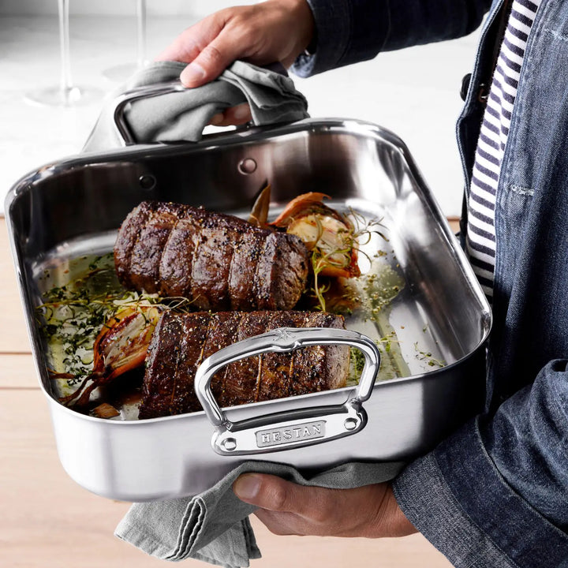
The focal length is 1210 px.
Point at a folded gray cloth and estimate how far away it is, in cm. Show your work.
Position in the image: (226, 513)
Opposite edges: (119, 537), (403, 464)
Apparent span = sqrt((403 - 119)^2 + (537 - 464)^2) = 293 px
Real span: about 20.6 cm
Distance from the camera = focal length * real span / apparent span = 1210 * 20.6 / 293 = 85.1 cm
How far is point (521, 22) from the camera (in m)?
0.891
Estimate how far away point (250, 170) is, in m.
1.140
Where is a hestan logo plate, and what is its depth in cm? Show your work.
Position in the image: (290, 434)
Opposite edges: (256, 440), (324, 427)
Apparent span = sqrt((324 - 256)^2 + (440 - 427)^2) = 69 px
Real span: about 4.4 cm
Distance from the camera = focal length * real span / apparent span = 1210 * 4.4 / 69 = 77.2 cm
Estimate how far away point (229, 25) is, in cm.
110.9
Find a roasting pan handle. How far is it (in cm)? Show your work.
Position in the image: (296, 419)
Opposite edges: (209, 417), (378, 370)
Apparent span = sqrt((378 - 209)^2 + (417 - 370)^2) = 175 px
Real span: about 11.2 cm
Distance from the camera = focal length * real span / apparent span = 1210 * 11.2 / 175 = 77.4 cm
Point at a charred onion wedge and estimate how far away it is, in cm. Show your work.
Position in the image: (117, 349)
Opposite edges: (70, 405), (154, 305)
Apparent span = sqrt((154 - 70)^2 + (405 - 305)^2) = 131 px
Real span: about 10.0 cm
Distance from the camera = focal length * real span / apparent span = 1210 * 10.0 / 131 = 92.4 cm
